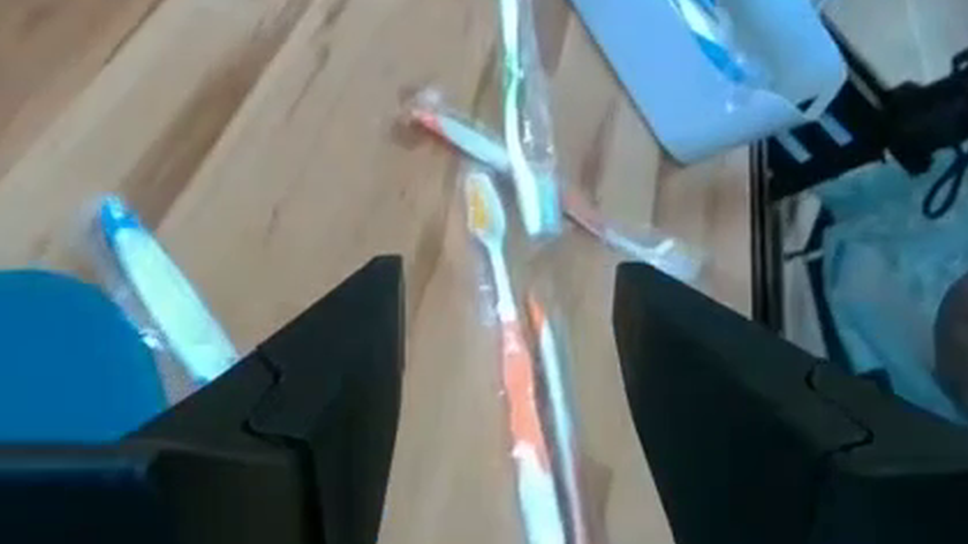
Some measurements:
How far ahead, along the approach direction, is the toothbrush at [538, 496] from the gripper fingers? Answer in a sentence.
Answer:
In the gripper's forward direction, the gap from the tips to the toothbrush at [538, 496] measures 12.3cm.
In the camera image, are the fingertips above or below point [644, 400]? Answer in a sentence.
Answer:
The fingertips appear above point [644, 400] in the camera image.
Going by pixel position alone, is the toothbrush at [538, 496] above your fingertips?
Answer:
No.
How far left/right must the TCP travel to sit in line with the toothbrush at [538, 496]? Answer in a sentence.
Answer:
Lining my fingers up with the toothbrush at [538, 496] takes a sideways move of 2.7cm to the right.
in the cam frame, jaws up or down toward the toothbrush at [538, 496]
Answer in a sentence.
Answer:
Going by the hand-eye camera, the hand must shift toward the toothbrush at [538, 496] down.
